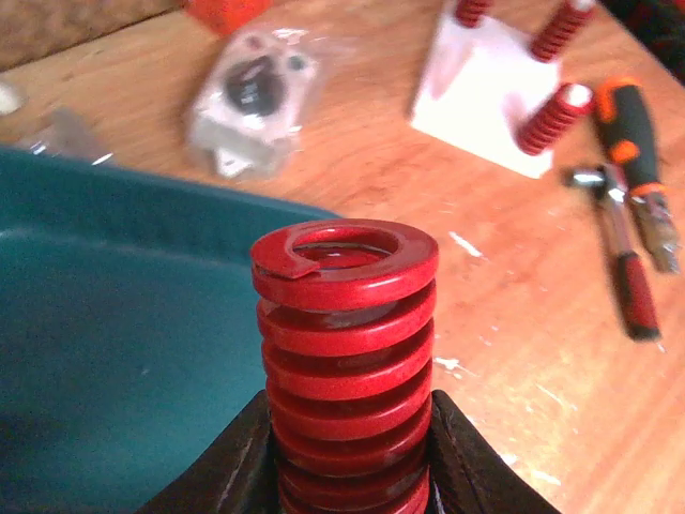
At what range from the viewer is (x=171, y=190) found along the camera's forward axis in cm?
20.0

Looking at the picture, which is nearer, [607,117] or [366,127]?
[366,127]

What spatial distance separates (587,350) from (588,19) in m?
0.277

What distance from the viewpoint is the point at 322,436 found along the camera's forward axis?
0.061m

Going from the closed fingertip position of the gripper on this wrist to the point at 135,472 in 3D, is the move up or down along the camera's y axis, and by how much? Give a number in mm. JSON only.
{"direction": "down", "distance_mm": 69}

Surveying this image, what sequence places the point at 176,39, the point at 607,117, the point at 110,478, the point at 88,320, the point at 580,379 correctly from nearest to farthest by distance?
the point at 110,478
the point at 88,320
the point at 580,379
the point at 176,39
the point at 607,117

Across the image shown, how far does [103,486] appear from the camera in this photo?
0.646 feet

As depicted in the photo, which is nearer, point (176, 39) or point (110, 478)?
point (110, 478)

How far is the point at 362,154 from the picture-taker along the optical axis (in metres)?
0.316

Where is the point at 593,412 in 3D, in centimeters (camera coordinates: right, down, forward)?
(16.4, 10.1, 27.8)

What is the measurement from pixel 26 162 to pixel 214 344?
125 millimetres

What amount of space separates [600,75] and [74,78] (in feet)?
1.586

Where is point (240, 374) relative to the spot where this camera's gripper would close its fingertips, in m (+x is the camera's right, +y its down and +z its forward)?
(-0.062, 0.029, 0.136)

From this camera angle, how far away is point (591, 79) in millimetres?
427

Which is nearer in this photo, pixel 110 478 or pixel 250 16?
pixel 110 478

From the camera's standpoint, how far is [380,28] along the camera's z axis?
14.91 inches

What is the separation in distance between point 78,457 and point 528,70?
0.441 metres

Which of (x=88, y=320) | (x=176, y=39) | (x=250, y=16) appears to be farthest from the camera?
(x=250, y=16)

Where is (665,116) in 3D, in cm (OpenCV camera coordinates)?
(33.2, -15.3, 43.3)

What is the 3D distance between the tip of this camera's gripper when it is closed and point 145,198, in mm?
164

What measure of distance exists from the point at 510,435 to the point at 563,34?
0.337m

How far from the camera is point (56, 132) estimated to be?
0.251m

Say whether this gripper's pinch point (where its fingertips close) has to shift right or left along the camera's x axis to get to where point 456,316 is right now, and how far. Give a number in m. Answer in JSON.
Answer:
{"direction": "right", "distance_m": 0.071}

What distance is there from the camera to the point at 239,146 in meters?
0.263

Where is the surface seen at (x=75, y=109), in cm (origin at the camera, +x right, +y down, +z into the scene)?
(-18.2, -10.1, 27.4)

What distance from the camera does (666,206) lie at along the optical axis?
345 millimetres
